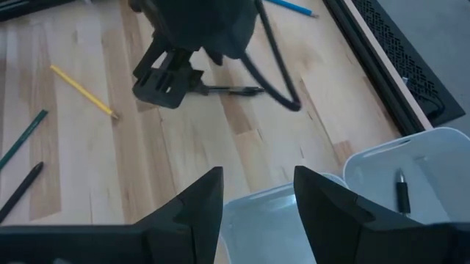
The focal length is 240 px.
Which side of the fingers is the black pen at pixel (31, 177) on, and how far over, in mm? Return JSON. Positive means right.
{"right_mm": -313}

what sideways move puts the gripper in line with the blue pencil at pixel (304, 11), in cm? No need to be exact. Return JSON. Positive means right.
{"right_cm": 11}

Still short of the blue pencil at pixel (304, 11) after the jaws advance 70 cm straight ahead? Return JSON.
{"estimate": false}

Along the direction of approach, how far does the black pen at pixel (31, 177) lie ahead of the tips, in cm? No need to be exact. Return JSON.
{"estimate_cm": 21}

